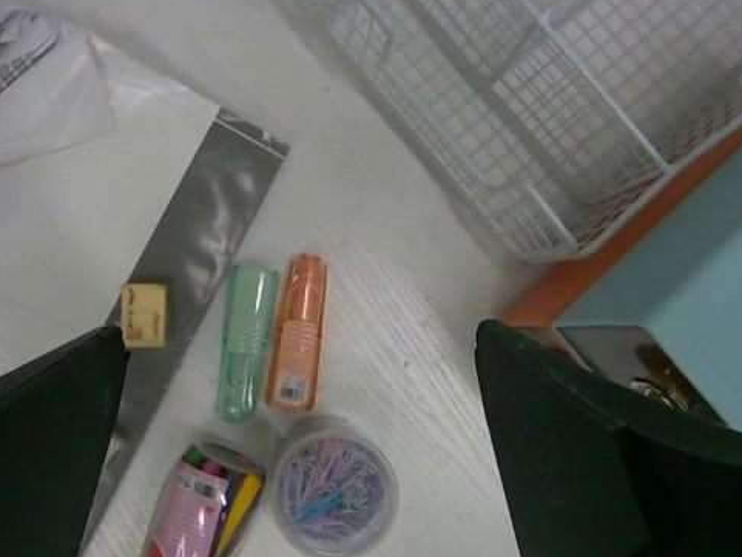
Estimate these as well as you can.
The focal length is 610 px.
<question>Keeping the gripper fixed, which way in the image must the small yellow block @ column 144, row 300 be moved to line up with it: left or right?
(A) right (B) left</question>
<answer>(A) right</answer>
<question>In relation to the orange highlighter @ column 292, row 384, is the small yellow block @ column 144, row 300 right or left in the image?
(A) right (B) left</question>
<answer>(B) left</answer>
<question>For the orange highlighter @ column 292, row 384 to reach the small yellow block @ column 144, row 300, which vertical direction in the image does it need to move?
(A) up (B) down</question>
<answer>(A) up</answer>
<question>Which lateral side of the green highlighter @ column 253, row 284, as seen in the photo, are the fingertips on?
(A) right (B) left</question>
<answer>(A) right</answer>
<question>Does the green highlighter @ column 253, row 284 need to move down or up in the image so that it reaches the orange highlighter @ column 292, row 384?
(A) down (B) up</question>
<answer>(A) down</answer>
